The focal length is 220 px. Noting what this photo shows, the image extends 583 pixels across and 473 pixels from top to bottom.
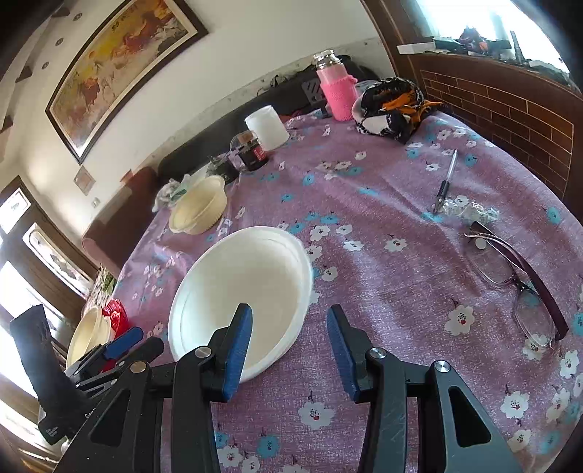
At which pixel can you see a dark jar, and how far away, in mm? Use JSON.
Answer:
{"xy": [253, 153], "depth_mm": 488}

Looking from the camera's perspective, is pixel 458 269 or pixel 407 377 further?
pixel 458 269

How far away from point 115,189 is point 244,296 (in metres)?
2.608

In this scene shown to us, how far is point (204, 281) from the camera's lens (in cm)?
23.3

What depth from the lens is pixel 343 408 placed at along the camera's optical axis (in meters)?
0.130

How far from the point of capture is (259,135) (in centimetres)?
52.3

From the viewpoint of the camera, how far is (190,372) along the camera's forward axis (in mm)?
63

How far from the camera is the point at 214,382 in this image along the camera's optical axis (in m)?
0.063

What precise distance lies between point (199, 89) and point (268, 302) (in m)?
1.913

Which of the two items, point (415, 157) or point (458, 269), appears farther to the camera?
point (415, 157)

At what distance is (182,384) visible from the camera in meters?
0.056

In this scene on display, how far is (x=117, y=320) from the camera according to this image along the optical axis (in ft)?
0.942

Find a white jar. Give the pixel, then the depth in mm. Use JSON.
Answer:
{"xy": [266, 127], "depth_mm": 510}

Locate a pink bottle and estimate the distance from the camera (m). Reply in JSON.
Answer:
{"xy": [337, 91], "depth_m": 0.418}

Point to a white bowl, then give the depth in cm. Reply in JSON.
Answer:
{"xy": [241, 291], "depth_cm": 22.9}

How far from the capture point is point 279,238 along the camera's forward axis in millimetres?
212

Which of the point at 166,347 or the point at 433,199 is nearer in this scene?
the point at 433,199

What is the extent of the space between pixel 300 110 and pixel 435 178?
1.386m

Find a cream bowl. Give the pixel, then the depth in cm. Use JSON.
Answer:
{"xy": [199, 204], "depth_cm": 47.8}

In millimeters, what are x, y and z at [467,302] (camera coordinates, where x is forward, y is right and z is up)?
(131, 141, -40)

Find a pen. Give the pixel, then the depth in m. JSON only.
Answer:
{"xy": [445, 182], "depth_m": 0.211}

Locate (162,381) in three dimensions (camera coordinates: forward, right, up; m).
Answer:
(0.061, -0.045, -0.047)

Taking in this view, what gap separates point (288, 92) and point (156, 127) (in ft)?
3.960
